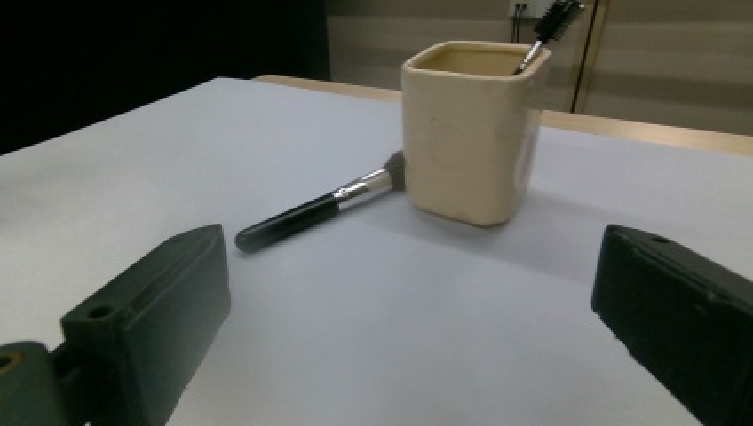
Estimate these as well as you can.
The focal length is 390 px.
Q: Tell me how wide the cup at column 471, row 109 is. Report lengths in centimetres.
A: 8.7cm
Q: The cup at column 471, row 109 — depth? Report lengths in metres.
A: 0.226m
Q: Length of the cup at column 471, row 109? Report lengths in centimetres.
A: 12.9cm
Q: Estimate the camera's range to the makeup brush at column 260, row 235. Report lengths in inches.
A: 10.7in
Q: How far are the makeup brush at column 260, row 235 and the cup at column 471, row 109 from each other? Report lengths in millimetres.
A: 164mm
